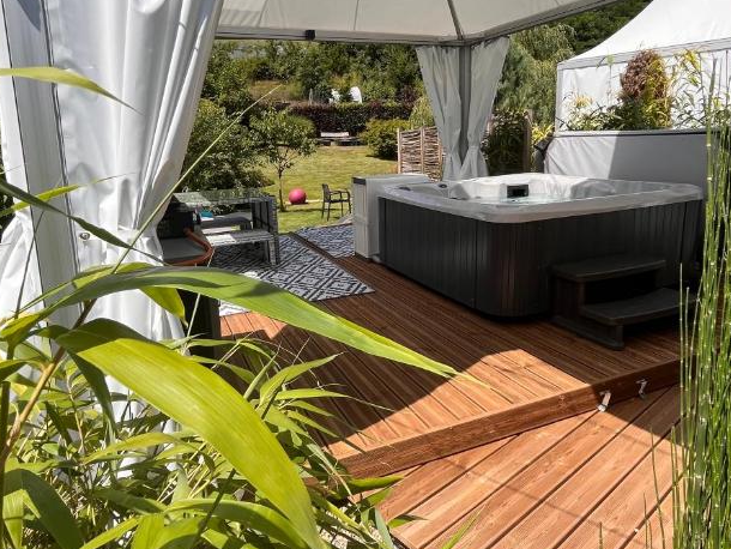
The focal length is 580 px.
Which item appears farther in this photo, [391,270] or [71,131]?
[391,270]

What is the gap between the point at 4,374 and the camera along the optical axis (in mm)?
335

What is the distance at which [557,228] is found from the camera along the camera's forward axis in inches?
145

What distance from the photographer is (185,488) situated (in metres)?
0.64

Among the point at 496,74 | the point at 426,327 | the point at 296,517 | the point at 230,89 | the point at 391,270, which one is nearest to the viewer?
the point at 296,517

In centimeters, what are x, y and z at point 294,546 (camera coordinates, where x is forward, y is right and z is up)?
(56, -7, -25)

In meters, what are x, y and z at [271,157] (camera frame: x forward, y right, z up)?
(8.35, -1.40, 1.74)

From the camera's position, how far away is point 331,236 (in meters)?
6.64

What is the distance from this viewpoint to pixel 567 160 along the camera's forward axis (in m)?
6.17

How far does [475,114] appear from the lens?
20.9 ft

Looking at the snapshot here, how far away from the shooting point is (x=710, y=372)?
2.60ft

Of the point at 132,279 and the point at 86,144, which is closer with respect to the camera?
the point at 132,279

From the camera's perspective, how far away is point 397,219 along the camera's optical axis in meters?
4.86

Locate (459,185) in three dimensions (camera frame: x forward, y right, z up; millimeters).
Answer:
(5593, 906, 881)

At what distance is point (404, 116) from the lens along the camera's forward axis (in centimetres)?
1580

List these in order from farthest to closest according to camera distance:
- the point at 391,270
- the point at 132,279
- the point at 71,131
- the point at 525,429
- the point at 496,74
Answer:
the point at 496,74 > the point at 391,270 > the point at 525,429 > the point at 71,131 > the point at 132,279

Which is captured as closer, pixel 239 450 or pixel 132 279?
pixel 239 450

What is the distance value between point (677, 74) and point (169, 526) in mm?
8151

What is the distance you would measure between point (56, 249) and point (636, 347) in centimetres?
296

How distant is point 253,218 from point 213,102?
2727mm

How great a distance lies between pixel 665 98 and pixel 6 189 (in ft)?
25.0

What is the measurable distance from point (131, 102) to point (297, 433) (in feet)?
4.22

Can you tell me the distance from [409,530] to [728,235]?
159cm
